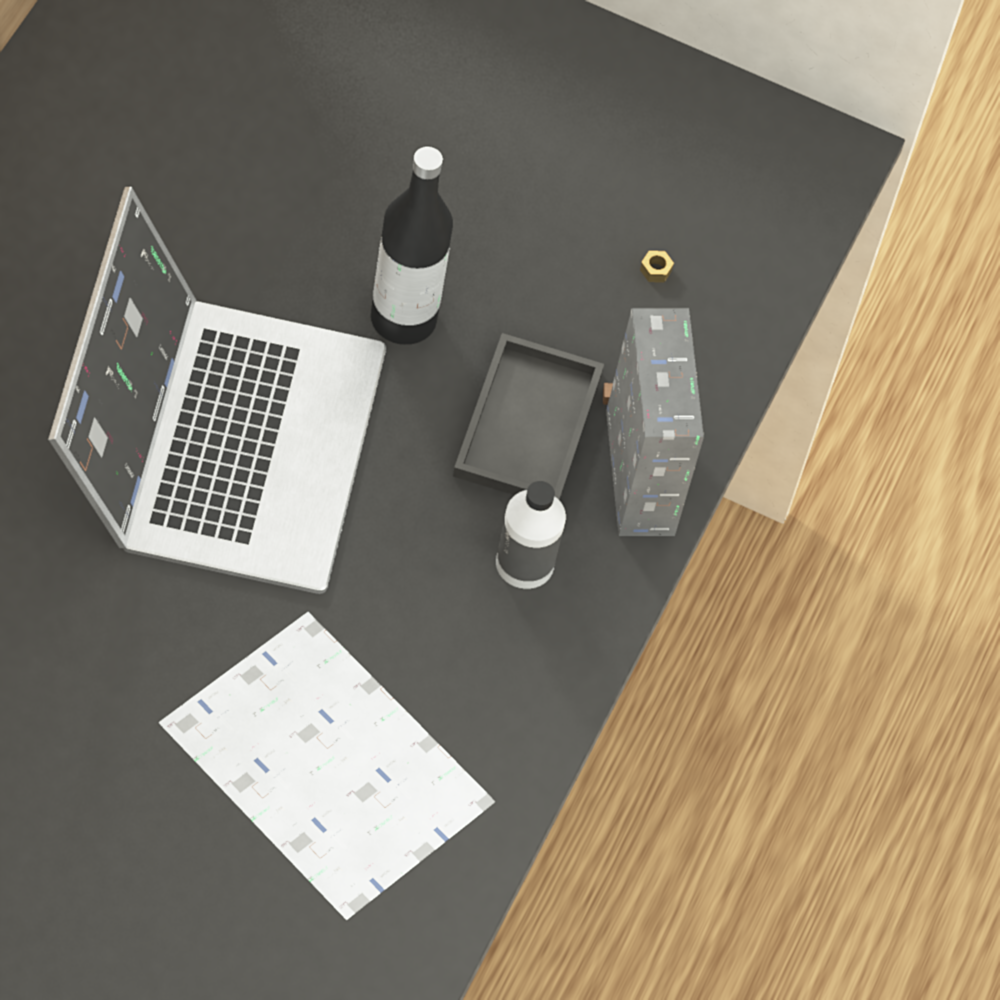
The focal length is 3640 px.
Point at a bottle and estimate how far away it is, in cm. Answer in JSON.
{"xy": [530, 536], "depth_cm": 387.7}
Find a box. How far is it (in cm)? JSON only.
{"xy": [654, 422], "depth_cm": 384.9}
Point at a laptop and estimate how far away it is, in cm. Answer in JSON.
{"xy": [211, 421], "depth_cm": 401.9}
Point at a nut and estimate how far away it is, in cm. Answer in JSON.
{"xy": [659, 260], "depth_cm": 420.5}
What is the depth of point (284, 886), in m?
3.749
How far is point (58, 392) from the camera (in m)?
4.031
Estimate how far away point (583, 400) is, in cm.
409.8
